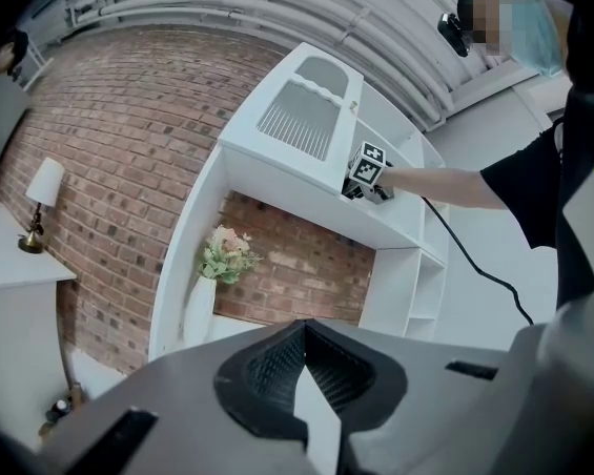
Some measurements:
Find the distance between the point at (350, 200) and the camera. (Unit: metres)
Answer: 0.402m or so.
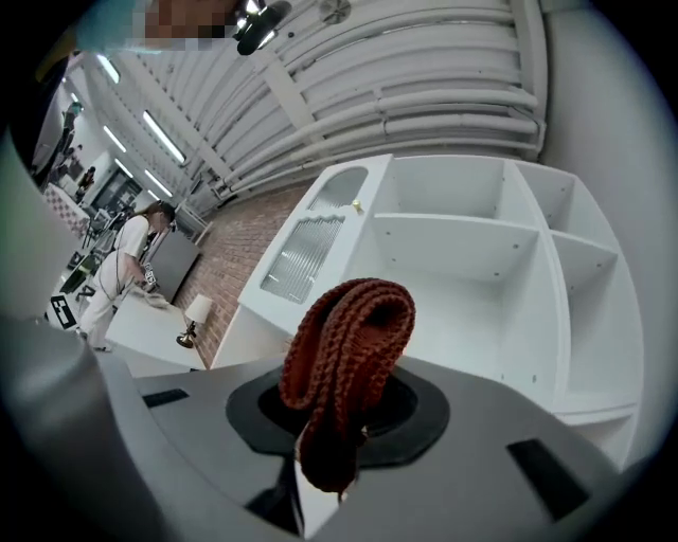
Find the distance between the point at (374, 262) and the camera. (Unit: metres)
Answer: 0.440m or so.
